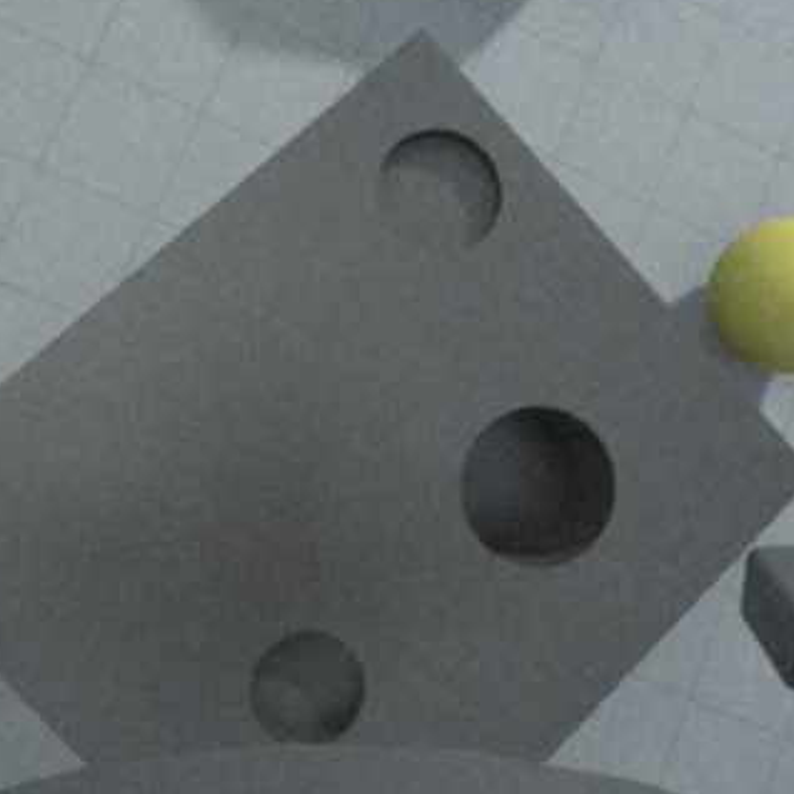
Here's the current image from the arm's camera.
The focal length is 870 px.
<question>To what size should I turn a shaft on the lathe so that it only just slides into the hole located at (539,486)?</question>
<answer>3.3 centimeters</answer>
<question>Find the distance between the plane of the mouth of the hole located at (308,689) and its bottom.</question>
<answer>0.8 centimeters</answer>
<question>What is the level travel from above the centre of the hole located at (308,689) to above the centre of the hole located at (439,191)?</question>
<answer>10.2 centimeters</answer>
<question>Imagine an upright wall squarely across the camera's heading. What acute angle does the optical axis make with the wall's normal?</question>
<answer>81°</answer>
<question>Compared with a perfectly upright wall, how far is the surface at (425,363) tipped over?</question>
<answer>90°</answer>
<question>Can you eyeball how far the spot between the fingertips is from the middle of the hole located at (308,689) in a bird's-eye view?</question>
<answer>2.9 centimeters</answer>
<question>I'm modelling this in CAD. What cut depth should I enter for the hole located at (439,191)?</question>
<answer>0.5 centimeters</answer>
